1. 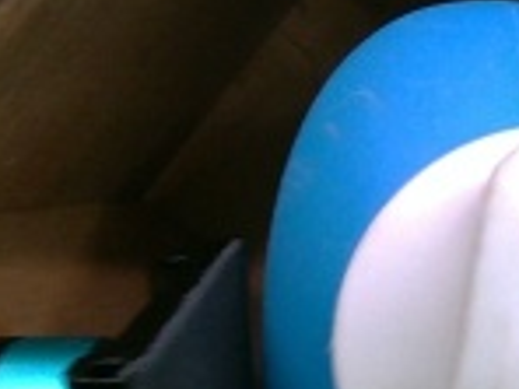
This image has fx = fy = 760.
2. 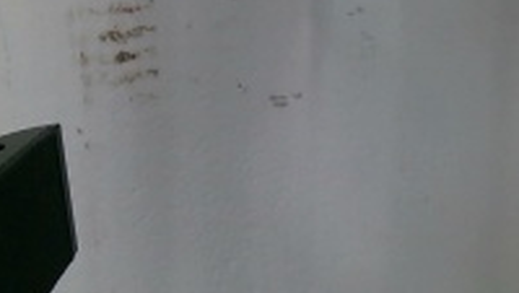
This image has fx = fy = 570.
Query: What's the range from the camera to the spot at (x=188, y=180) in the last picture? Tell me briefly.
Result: 0.292 m from the camera.
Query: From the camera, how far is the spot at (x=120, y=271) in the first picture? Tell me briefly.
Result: About 0.184 m.
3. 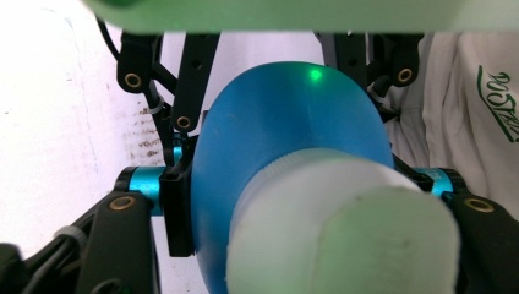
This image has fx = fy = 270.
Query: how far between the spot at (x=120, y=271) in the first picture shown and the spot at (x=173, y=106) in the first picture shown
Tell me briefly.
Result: Around 0.051 m, point to point.
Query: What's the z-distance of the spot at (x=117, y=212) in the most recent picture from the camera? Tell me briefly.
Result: Roughly 0.078 m.
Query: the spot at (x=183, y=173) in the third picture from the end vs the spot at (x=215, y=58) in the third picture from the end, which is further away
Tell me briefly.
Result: It would be the spot at (x=183, y=173) in the third picture from the end.
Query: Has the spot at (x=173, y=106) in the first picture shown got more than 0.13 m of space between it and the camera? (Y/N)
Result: Y.
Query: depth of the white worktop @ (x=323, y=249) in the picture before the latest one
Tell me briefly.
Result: Estimated at 0.292 m.
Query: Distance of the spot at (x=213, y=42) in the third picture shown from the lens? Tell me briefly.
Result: I'd say 0.089 m.
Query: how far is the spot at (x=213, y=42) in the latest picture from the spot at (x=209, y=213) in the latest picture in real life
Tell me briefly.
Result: 0.056 m or so.
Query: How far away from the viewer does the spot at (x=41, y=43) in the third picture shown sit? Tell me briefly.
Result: About 0.274 m.
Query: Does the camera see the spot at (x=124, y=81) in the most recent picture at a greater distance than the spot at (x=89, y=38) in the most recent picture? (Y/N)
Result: N.
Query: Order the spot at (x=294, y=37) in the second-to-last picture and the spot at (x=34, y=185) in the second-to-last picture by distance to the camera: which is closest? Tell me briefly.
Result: Should be the spot at (x=34, y=185) in the second-to-last picture.
